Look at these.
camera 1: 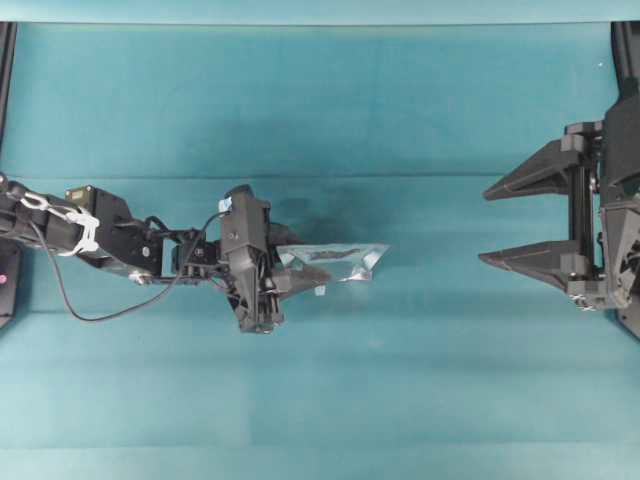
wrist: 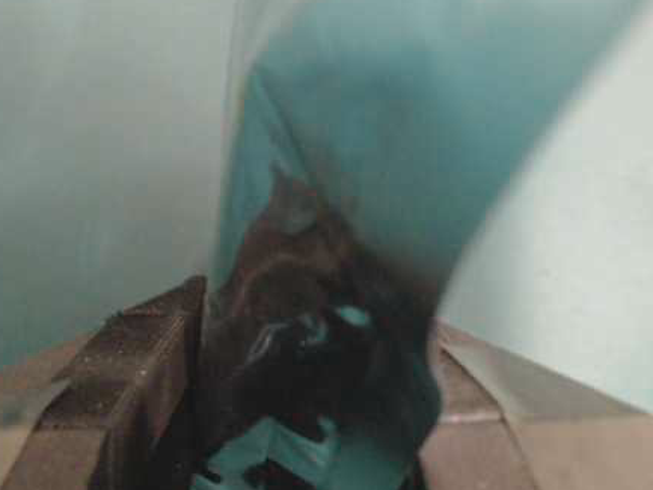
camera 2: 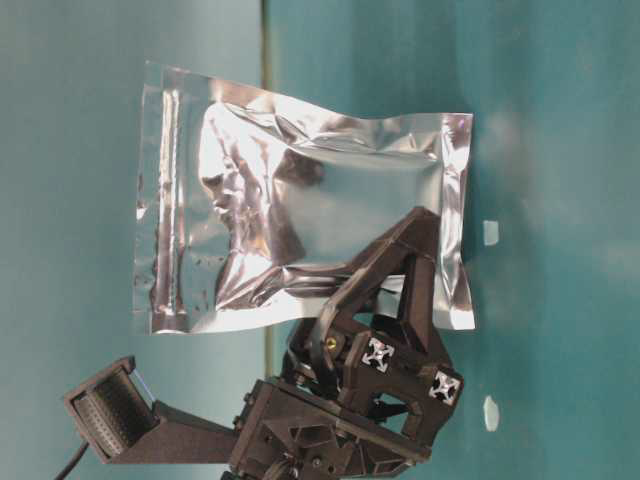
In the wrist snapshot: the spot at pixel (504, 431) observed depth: 0.081 m
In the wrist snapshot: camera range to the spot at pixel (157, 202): 0.171 m
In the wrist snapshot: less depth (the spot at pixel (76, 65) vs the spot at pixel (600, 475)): the spot at pixel (600, 475)
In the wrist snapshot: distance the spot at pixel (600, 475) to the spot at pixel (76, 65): 0.136 m
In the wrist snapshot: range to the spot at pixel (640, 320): 0.178 m
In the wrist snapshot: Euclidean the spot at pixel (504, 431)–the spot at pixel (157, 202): 0.104 m
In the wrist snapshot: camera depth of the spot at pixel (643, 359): 0.175 m
